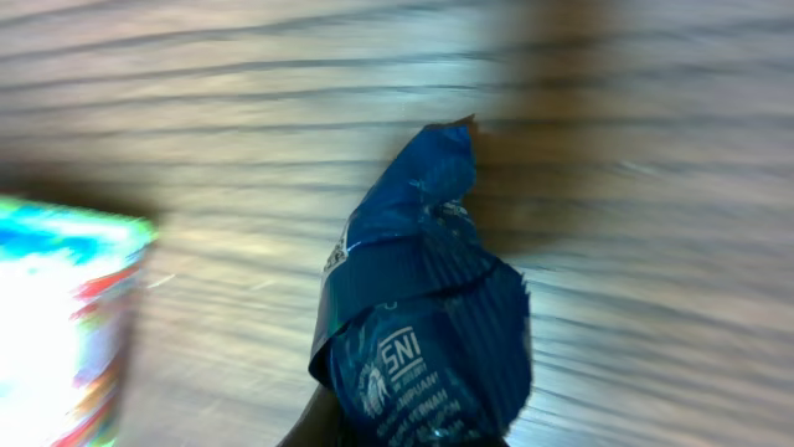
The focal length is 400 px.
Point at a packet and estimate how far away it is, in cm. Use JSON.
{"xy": [70, 247], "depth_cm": 11.1}
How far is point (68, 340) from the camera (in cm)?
12.3
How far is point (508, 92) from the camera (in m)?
0.082
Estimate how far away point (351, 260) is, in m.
0.069
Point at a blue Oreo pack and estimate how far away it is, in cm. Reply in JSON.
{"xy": [419, 349], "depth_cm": 5.8}
